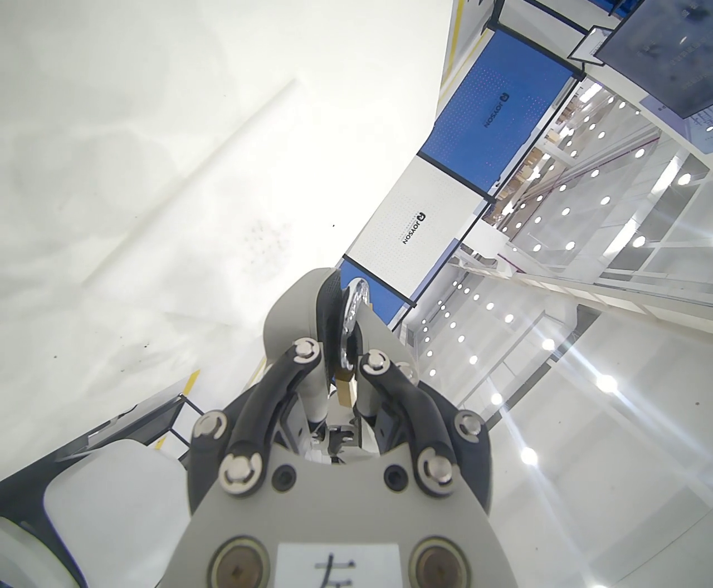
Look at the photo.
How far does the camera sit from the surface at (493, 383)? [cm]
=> The camera is 906 centimeters from the surface at (493, 383).
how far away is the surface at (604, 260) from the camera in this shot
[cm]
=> Looks like 695 centimeters.
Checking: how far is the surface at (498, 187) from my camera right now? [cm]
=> Depth: 269 centimeters.
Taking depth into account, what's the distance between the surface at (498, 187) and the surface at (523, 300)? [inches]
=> Somewhere around 328 inches.
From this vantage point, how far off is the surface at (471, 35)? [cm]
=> 229 centimeters from the camera.
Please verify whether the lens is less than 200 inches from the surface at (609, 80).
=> yes
